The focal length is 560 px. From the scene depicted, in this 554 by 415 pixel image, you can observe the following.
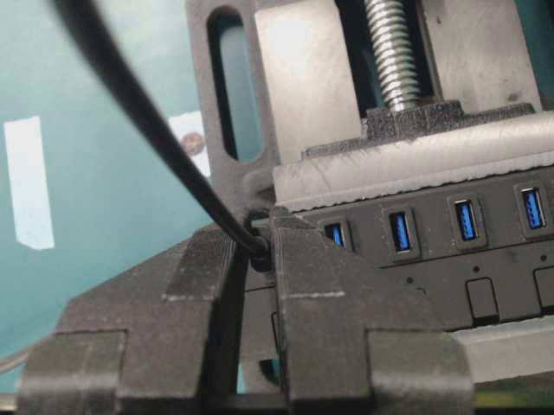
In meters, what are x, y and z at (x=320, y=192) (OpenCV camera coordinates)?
(0.015, -0.008, 0.186)

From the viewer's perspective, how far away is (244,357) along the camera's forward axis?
0.186m

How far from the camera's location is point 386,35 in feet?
0.655

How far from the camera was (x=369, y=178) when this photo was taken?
0.184 meters

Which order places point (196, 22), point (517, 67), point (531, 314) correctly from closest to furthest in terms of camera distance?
point (531, 314)
point (517, 67)
point (196, 22)

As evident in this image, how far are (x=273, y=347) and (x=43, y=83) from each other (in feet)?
0.560

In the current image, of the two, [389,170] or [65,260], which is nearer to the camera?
[389,170]

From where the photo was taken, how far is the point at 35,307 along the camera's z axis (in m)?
0.253

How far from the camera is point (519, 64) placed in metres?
0.206

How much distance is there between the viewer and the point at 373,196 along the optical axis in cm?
18.4

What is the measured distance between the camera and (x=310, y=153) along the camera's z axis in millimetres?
194

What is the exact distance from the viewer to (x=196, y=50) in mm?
247

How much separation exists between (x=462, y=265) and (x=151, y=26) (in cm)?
17.6

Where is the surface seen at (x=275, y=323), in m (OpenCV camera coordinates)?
(0.001, 0.036, 0.187)

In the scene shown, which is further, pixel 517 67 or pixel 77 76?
pixel 77 76

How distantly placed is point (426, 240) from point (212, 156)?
0.103 metres

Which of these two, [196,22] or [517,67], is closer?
[517,67]

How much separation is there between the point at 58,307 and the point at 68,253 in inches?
0.96

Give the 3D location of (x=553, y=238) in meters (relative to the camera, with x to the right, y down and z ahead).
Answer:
(0.087, 0.007, 0.174)

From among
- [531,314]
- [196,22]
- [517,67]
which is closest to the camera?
[531,314]

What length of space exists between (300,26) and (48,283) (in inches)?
6.17

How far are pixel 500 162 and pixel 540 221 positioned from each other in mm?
22

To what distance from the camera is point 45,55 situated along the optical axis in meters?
0.266
